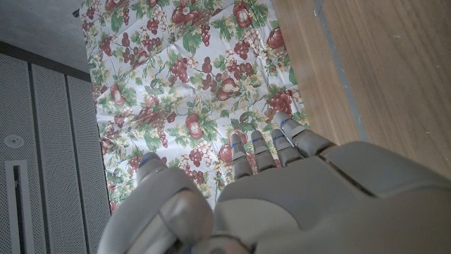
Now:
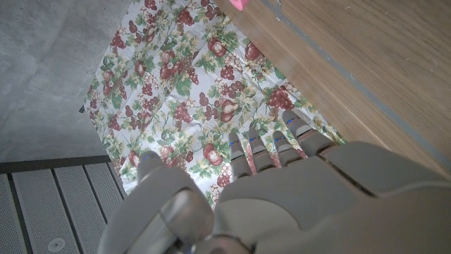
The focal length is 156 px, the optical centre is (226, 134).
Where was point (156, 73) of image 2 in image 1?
[168, 12]
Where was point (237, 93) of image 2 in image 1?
[243, 76]
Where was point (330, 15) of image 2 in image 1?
[372, 37]
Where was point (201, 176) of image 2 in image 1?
[177, 141]
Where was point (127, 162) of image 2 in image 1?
[108, 93]
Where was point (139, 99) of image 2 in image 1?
[141, 33]
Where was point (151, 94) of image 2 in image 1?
[155, 32]
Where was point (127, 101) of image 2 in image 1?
[127, 28]
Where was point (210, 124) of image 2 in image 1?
[204, 95]
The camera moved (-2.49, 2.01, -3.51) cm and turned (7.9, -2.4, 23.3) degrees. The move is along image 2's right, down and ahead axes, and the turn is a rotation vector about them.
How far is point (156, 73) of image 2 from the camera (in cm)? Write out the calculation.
Match in image 1: (168, 12)
Lens distortion: small, but non-square pixels can throw off triangulation
Depth ≈ 73.2 cm
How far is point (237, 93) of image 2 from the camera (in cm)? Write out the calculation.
Match in image 1: (243, 76)
Lens distortion: small, but non-square pixels can throw off triangulation
Depth ≈ 61.2 cm
